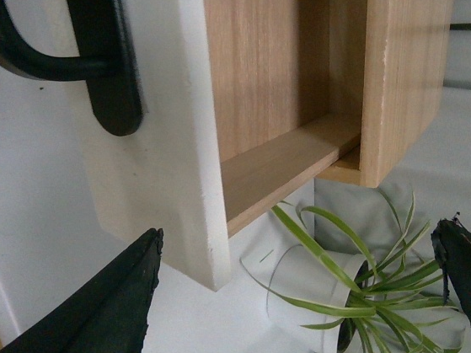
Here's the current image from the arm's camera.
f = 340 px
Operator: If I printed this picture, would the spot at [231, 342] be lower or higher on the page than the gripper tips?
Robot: lower
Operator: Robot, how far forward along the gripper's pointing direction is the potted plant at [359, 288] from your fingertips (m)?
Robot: 0.238 m
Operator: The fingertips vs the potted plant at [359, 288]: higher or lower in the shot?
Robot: higher
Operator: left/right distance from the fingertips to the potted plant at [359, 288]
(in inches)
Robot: 5.3 in to the right
